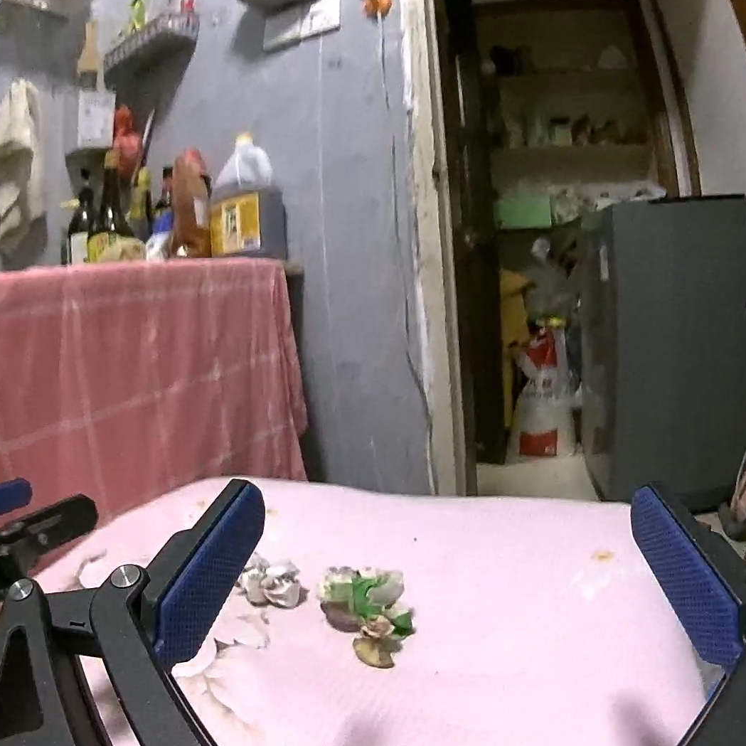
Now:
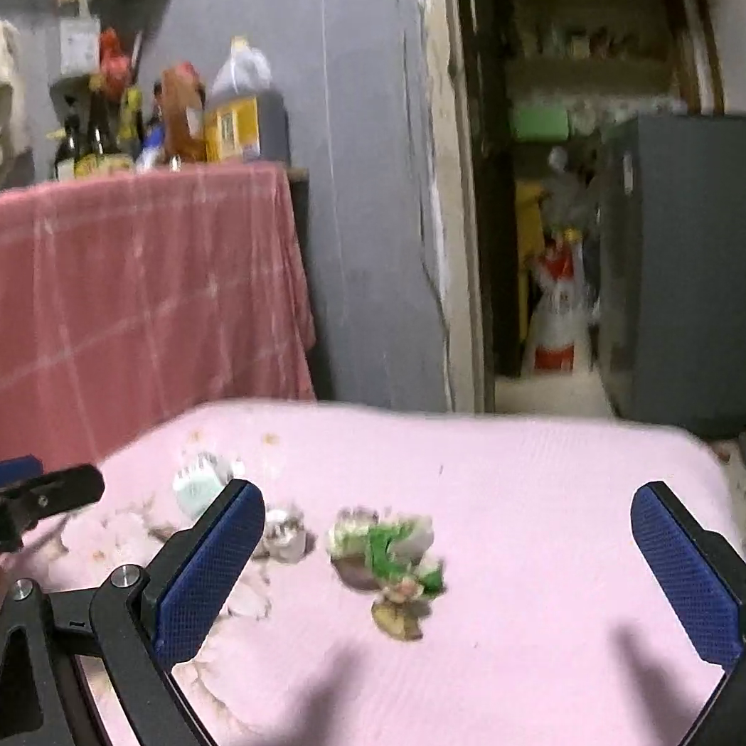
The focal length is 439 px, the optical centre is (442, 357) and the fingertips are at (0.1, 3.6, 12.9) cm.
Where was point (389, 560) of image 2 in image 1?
[368, 603]
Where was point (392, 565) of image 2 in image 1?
[369, 607]
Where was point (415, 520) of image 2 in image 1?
[389, 574]
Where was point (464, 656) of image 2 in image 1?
[426, 679]
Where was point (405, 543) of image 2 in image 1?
[380, 591]
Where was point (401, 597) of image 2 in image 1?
[377, 632]
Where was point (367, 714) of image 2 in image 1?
[345, 718]
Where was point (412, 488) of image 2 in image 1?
[390, 553]
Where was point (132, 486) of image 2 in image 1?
[144, 542]
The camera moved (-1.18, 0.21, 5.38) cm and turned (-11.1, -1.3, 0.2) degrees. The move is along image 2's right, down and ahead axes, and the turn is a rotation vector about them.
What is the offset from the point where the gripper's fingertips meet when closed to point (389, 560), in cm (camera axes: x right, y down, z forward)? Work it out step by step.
Same point in image 1: (368, 603)
Lens distortion: too large to triangulate
Depth ≈ 17.1 cm
Right of the camera ≈ -2.2 cm
Down from the camera ≈ 8.6 cm
From the fingertips = (right, down, depth) - fingertips = (-2.2, 8.6, 17.1) - (0.1, 3.6, 12.9) = (-2.3, 5.0, 4.2) cm
If I closed now, would that point be between the fingertips? no
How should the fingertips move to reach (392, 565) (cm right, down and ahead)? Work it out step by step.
Same point in image 1: (369, 607)
Lens distortion: too large to triangulate
Depth ≈ 17.0 cm
Right of the camera ≈ -2.1 cm
Down from the camera ≈ 8.8 cm
From the fingertips = (right, down, depth) - fingertips = (-2.1, 8.8, 17.0) - (0.1, 3.6, 12.9) = (-2.2, 5.2, 4.1) cm
If I closed now, would that point be between the fingertips? no
